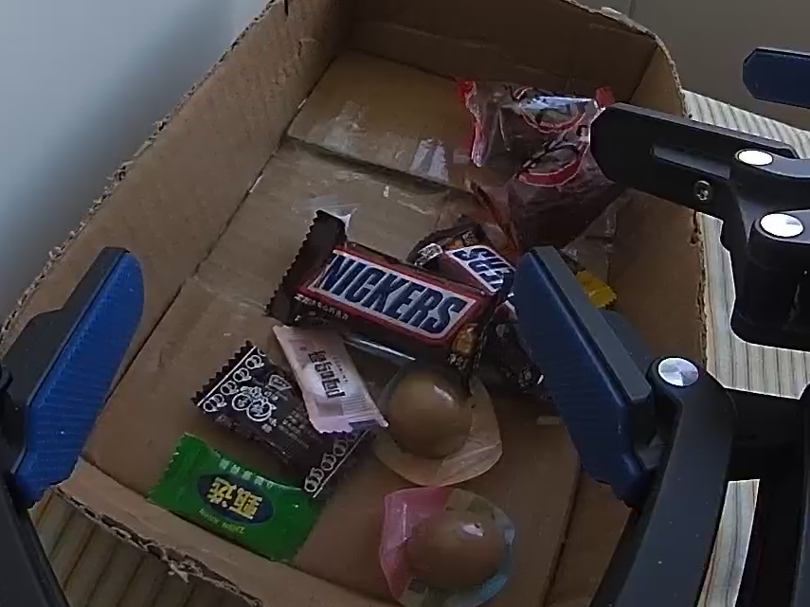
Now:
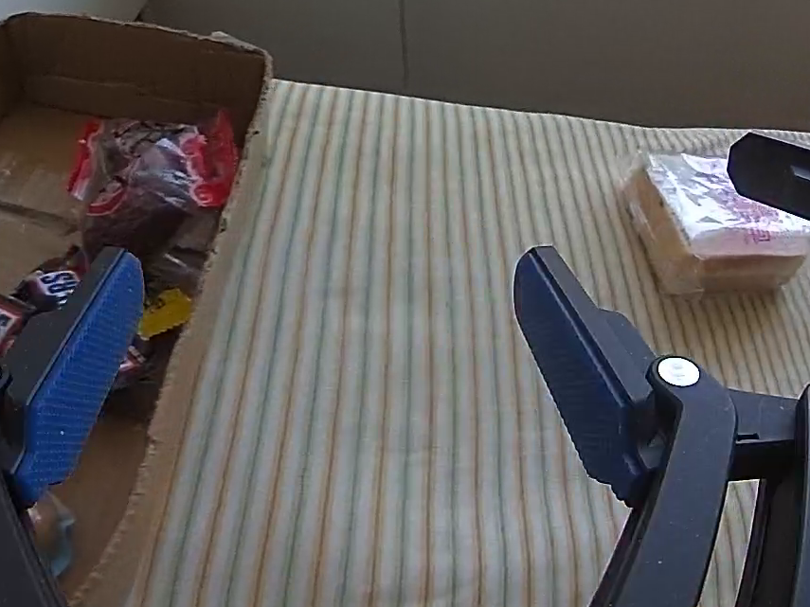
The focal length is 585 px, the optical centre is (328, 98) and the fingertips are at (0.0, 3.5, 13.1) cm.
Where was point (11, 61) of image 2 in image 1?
[351, 1]
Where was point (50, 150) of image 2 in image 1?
[402, 106]
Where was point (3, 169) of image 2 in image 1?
[349, 122]
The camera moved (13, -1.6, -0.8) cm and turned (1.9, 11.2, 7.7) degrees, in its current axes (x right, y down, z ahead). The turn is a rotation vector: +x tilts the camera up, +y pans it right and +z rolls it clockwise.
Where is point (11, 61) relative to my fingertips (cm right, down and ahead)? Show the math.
In image 1: (351, 1)
Lens distortion: too large to triangulate
Depth ≈ 30.1 cm
Right of the camera ≈ -18.2 cm
Down from the camera ≈ -2.2 cm
From the fingertips = (right, down, depth) - fingertips = (-18.2, -2.2, 30.1) - (0.0, 3.5, 13.1) = (-18.2, -5.7, 17.0) cm
Would closing now pinch that exact spot? no
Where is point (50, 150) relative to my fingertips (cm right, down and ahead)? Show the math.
In image 1: (402, 106)
Lens distortion: too large to triangulate
Depth ≈ 28.9 cm
Right of the camera ≈ -14.9 cm
Down from the camera ≈ 2.8 cm
From the fingertips = (right, down, depth) - fingertips = (-14.9, 2.8, 28.9) - (0.0, 3.5, 13.1) = (-14.9, -0.7, 15.8) cm
Would closing now pinch that exact spot? no
